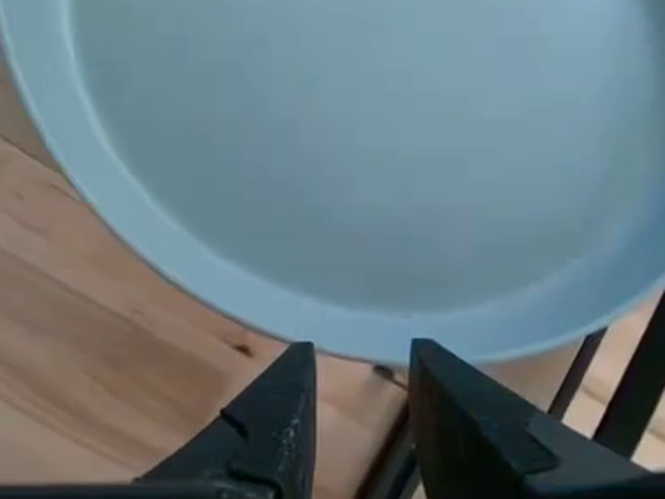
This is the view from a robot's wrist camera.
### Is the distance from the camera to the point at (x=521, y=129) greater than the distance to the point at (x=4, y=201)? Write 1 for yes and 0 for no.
0

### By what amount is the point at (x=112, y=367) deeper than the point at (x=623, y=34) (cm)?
10.4 centimetres

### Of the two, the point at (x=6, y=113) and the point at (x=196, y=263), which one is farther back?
The point at (x=6, y=113)

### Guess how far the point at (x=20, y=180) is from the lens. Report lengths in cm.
27.6 centimetres

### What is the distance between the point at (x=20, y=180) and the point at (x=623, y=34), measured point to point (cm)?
26.3 centimetres

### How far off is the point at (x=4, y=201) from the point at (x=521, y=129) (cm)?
24.0 centimetres

